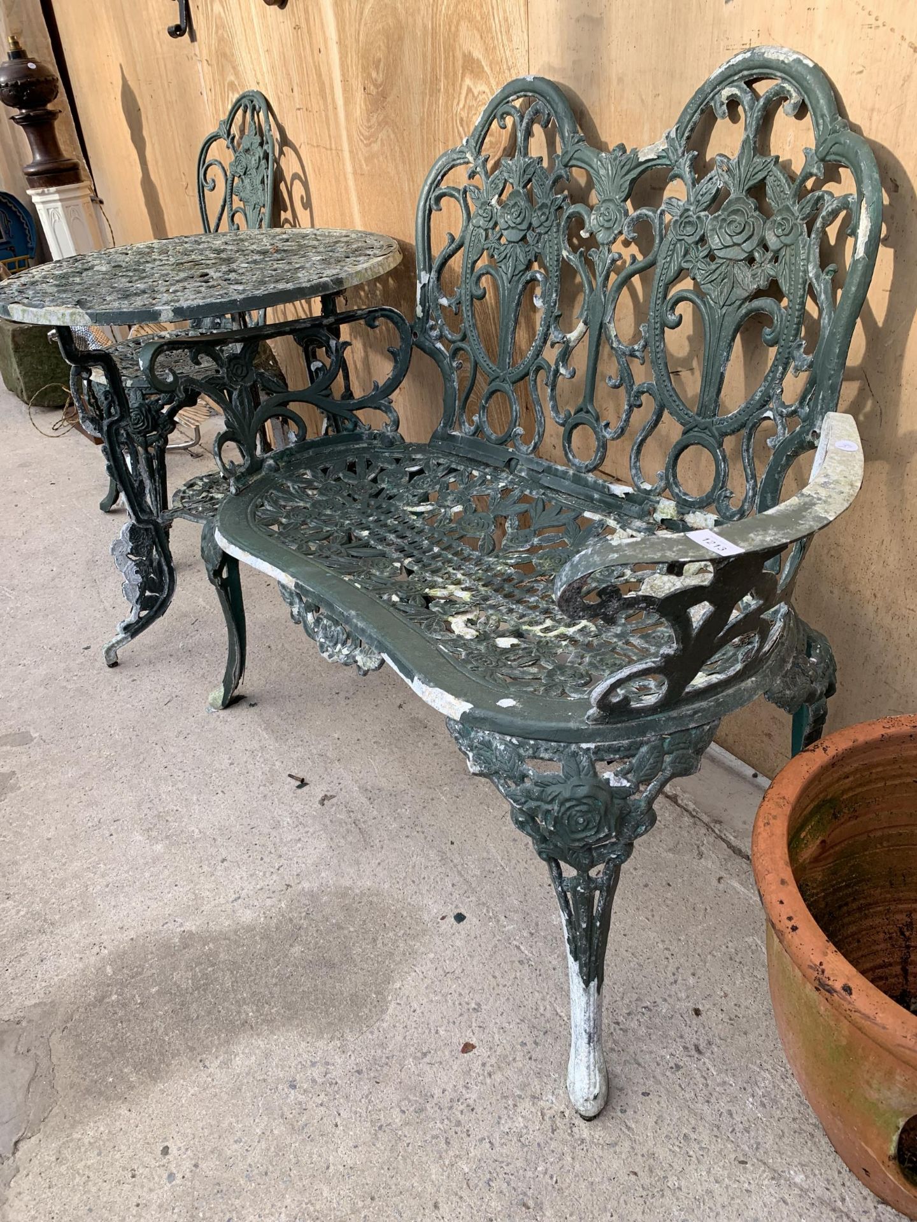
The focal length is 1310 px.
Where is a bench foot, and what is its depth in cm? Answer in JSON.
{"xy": [582, 848], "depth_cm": 116.4}
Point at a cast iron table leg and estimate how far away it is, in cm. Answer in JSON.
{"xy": [136, 485], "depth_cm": 189.4}
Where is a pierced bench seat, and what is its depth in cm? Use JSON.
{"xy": [453, 576], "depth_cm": 141.1}
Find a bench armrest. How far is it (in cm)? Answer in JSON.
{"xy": [708, 585], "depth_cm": 104.7}
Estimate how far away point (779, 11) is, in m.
1.266
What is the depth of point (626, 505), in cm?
147.4
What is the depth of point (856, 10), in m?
1.205
